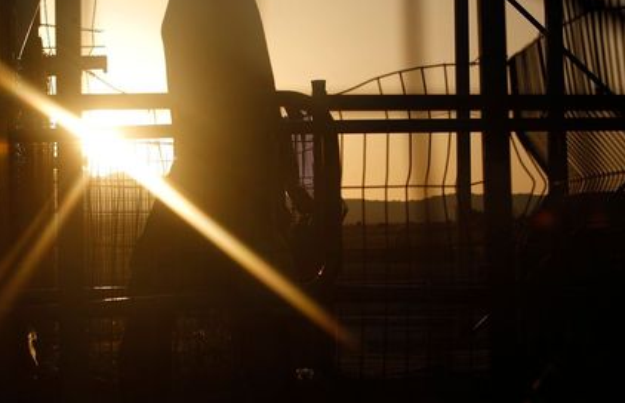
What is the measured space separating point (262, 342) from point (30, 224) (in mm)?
1128

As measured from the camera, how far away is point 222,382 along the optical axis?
11.5 ft

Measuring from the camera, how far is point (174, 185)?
4.18 metres

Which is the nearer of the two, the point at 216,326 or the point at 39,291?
the point at 39,291

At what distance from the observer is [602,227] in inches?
234

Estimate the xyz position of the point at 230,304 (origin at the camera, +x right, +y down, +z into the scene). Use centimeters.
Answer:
(-23, 29, 294)

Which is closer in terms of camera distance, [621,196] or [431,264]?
[431,264]

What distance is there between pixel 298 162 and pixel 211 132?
38 cm

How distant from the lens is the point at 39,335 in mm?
5461

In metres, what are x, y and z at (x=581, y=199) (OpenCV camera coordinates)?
(1.98, -0.02, 7.79)

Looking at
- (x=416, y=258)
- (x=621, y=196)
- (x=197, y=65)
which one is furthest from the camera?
(x=621, y=196)

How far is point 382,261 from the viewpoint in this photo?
4961 millimetres

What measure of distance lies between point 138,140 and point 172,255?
1017mm

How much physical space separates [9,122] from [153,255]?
964 mm

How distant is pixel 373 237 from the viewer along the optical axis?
4777 mm

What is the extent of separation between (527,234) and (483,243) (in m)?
1.79

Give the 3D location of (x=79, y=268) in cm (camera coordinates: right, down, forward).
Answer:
(-64, 19, 292)

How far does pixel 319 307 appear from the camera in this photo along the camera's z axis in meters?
3.03

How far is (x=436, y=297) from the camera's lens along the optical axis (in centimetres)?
304

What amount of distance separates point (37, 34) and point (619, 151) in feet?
13.9

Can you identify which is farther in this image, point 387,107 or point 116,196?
point 116,196

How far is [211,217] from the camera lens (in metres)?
3.96

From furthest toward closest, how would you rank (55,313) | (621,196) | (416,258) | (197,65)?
(621,196) > (416,258) > (197,65) > (55,313)
